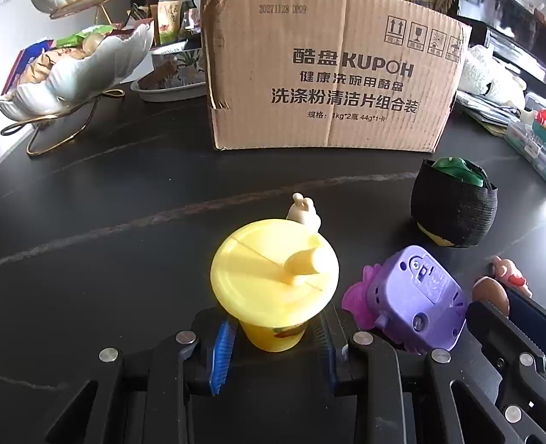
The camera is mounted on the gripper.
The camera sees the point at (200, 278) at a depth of 5.7 inches.
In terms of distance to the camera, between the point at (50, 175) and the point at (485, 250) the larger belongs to the point at (50, 175).
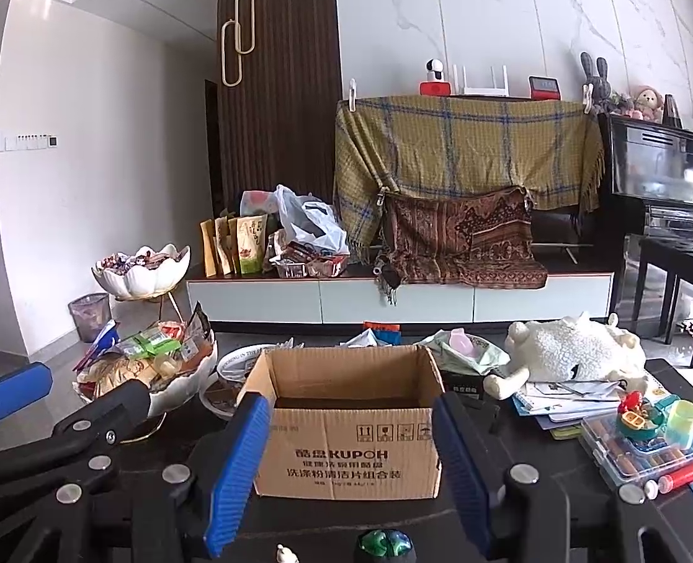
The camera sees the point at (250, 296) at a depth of 65.7 inches.
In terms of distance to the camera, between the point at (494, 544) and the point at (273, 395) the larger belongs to the point at (273, 395).
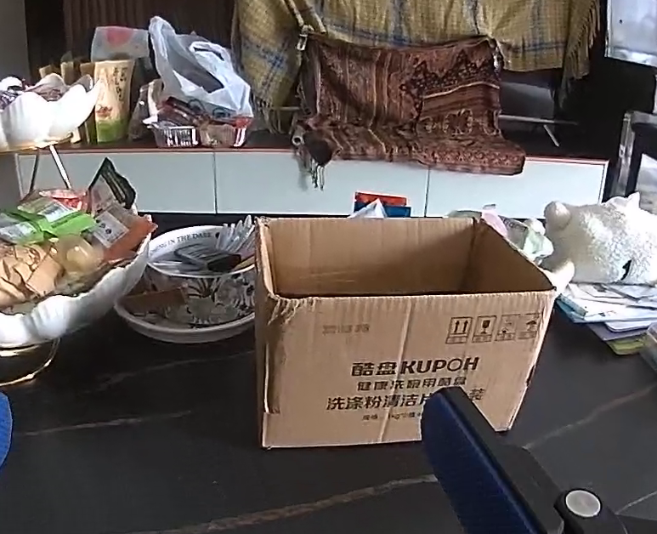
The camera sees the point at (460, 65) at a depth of 64.3 inches.
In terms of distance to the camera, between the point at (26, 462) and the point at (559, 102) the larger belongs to the point at (559, 102).
